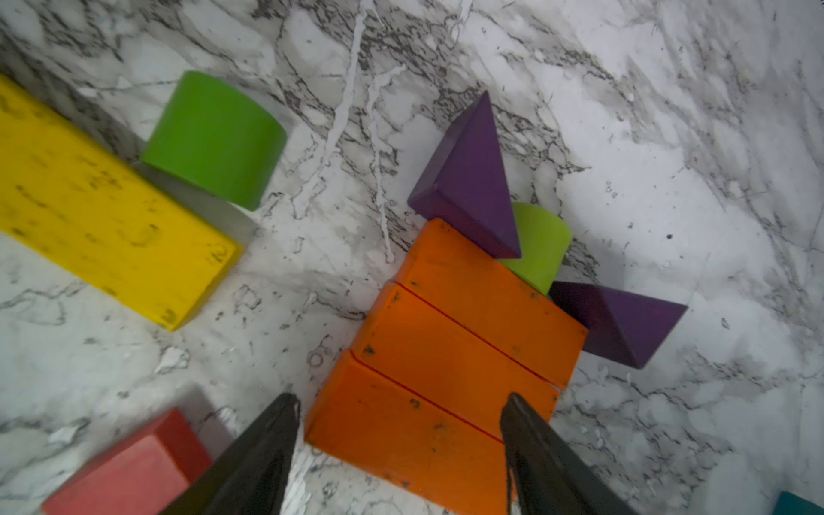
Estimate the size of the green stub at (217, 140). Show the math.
True size ≈ 3.0 cm
Opposite edges: (197, 185), (240, 91)
Apparent size = √((240 − 197)² + (185 − 91)²) = 103 px
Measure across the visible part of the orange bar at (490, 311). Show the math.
True size ≈ 2.8 cm
Opposite edges: (476, 334), (515, 276)
Apparent size = √((515 − 476)² + (334 − 276)²) = 70 px
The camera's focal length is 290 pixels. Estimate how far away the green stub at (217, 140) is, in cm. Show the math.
Distance from the camera = focal length × true size ÷ apparent size = 290 × 3.0 ÷ 103 = 8.4 cm
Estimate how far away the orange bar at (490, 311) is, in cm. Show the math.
Distance from the camera = focal length × true size ÷ apparent size = 290 × 2.8 ÷ 70 = 11.6 cm
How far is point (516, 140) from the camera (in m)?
0.14
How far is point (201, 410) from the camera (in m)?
0.10
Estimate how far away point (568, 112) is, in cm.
15.2
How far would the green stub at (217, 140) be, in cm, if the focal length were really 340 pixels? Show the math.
Distance from the camera = focal length × true size ÷ apparent size = 340 × 3.0 ÷ 103 = 9.9 cm
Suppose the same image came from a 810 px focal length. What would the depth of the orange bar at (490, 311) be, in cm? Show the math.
Distance from the camera = focal length × true size ÷ apparent size = 810 × 2.8 ÷ 70 = 32.4 cm
